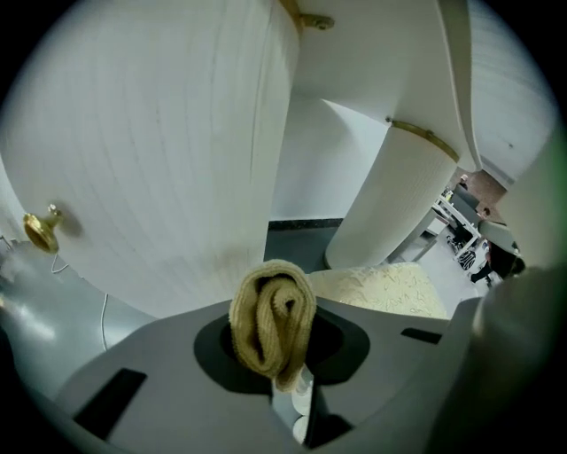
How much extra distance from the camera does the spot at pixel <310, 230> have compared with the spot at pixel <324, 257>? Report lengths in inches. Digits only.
6

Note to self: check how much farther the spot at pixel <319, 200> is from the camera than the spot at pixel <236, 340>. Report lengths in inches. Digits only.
28

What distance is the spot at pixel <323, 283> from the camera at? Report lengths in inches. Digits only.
8

